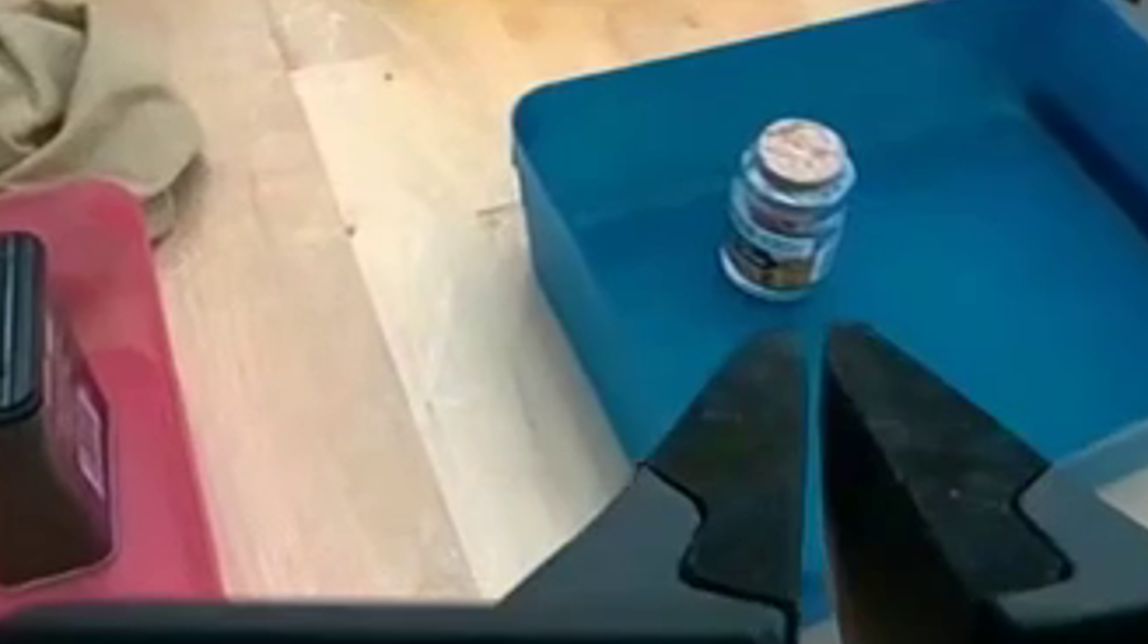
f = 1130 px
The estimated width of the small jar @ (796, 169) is 4.0 cm.
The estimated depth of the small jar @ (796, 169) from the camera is 37.7 cm.
